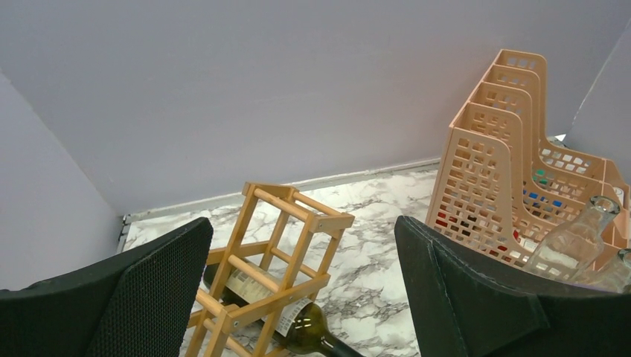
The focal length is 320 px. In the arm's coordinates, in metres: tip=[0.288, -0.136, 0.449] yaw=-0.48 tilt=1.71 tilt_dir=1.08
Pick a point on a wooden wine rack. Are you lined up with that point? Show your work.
Wooden wine rack: at (327, 221)
Going straight down, the gripper lands: below the image
Error right in the image: about 0.010 m
Error up in the image: about 0.196 m
Image right, in the arm's axes = (cos(yaw), sin(yaw)) = (cos(-0.48), sin(-0.48)) = (0.887, -0.462)
Image up, in the arm's axes = (-sin(yaw), cos(yaw)) = (0.462, 0.887)
Move = error right * image right + error up * image up = 0.010 * (0.887, -0.462) + 0.196 * (0.462, 0.887) = (0.099, 0.169) m
New position = tip + move = (0.288, -0.136) + (0.099, 0.169) = (0.387, 0.033) m
Distance to move = sqrt(0.099^2 + 0.169^2) = 0.196 m
Lined up (within 0.02 m)? 0.196 >= 0.02, so no
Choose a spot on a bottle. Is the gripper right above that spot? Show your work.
Bottle: at (568, 249)
Going straight down, the gripper lands: below the image
Error right in the image: about 0.313 m
Error up in the image: about 0.144 m
Image right, in the arm's axes = (cos(yaw), sin(yaw)) = (cos(-0.48), sin(-0.48)) = (0.887, -0.462)
Image up, in the arm's axes = (-sin(yaw), cos(yaw)) = (0.462, 0.887)
Move = error right * image right + error up * image up = 0.313 * (0.887, -0.462) + 0.144 * (0.462, 0.887) = (0.344, -0.017) m
New position = tip + move = (0.288, -0.136) + (0.344, -0.017) = (0.632, -0.153) m
Distance to move = sqrt(0.344^2 + (-0.017)^2) = 0.344 m
Lined up (within 0.02 m)? 0.344 >= 0.02, so no
